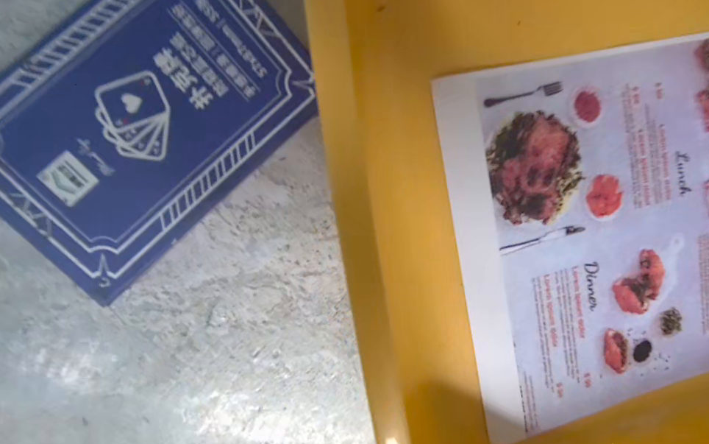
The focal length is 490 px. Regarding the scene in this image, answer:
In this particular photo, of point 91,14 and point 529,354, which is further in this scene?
point 529,354

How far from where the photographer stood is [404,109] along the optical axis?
173mm

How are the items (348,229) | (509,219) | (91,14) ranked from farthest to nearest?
(509,219) → (91,14) → (348,229)

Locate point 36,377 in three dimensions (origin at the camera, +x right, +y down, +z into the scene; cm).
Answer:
(-9.8, 4.5, 18.6)

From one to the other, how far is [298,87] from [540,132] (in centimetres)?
8.9

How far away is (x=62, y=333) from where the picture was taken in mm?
184

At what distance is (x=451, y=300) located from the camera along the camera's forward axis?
187mm

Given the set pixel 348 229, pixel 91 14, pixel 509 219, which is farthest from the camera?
pixel 509 219

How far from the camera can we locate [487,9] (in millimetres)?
167

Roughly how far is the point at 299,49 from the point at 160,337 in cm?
10.1

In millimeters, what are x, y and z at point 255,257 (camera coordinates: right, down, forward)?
(-32, 11, 182)

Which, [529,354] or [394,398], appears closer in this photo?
[394,398]

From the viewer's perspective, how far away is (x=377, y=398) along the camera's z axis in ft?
0.40

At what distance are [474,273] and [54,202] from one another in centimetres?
13.4

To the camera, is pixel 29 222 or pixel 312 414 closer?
pixel 29 222

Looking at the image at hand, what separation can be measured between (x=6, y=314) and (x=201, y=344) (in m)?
0.06

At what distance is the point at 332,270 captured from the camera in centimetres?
18.4

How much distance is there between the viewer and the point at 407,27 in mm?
169

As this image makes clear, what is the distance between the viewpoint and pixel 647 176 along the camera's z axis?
0.18m

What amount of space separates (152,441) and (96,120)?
103 mm

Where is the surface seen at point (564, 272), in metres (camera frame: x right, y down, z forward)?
(0.084, 0.019, 0.187)

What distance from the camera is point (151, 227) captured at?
0.551 feet

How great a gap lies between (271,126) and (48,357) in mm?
99
